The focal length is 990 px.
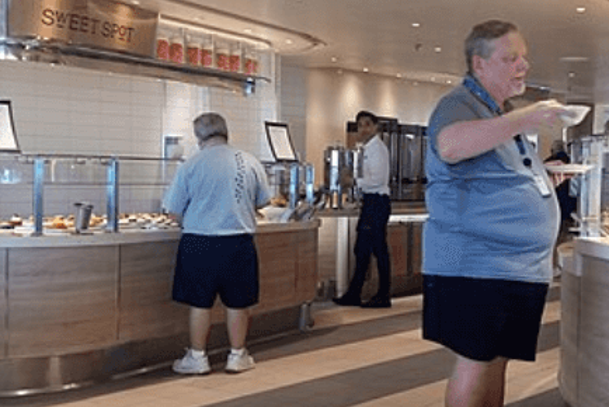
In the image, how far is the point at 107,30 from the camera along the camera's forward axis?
7.61 metres

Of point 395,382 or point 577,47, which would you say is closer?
point 395,382

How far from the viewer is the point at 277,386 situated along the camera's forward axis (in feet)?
18.9

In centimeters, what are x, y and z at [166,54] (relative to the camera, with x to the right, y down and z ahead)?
(-114, -124, 831)

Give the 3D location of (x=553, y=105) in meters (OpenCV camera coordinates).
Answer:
(0.84, -0.33, 3.29)

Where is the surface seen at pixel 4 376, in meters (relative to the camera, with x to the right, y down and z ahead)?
(-1.64, 0.96, 5.58)

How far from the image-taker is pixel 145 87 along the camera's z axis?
9682 mm

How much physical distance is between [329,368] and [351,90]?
7682 millimetres

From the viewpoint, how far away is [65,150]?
8.95 metres

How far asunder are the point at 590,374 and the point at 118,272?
121 inches

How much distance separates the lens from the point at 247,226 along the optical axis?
6.21 metres

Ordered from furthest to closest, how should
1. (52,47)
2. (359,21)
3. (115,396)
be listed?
(359,21)
(52,47)
(115,396)

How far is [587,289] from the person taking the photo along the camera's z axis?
402cm

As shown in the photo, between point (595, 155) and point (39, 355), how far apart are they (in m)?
3.21

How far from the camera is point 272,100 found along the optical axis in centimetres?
1117

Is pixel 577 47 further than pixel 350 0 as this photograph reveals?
Yes

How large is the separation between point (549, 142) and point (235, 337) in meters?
13.4

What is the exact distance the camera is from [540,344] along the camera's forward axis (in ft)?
23.7

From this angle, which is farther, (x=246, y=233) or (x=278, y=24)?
(x=278, y=24)

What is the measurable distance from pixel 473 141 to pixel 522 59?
1.70ft

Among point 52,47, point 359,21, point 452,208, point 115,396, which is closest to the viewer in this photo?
point 452,208

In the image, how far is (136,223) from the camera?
21.2 ft

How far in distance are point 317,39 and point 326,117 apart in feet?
10.3
